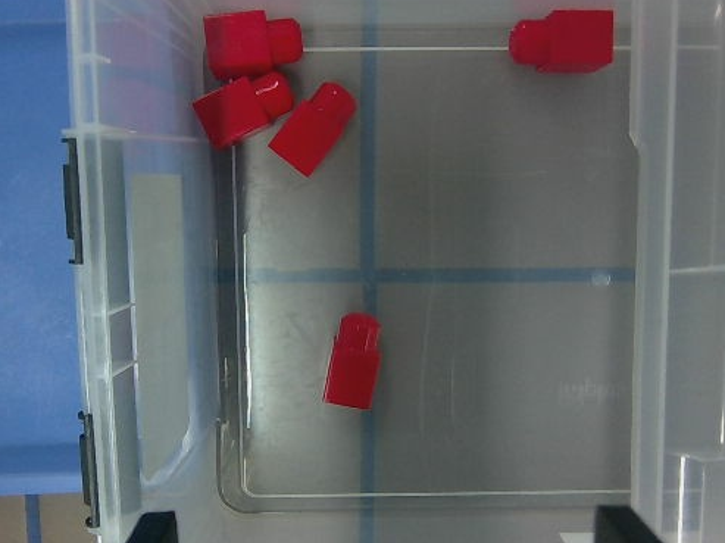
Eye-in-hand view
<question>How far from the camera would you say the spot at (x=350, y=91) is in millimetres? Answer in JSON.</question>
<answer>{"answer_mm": 441}</answer>
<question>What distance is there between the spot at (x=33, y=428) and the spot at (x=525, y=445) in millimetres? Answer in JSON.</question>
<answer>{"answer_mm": 344}</answer>
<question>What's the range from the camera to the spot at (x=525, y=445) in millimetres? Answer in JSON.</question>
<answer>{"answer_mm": 483}</answer>
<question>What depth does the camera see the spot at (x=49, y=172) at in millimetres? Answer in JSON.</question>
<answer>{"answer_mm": 438}</answer>
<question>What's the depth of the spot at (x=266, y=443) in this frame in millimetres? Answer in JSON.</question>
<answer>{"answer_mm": 472}</answer>
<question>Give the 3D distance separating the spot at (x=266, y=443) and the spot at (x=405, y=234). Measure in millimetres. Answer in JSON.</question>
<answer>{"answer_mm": 174}</answer>
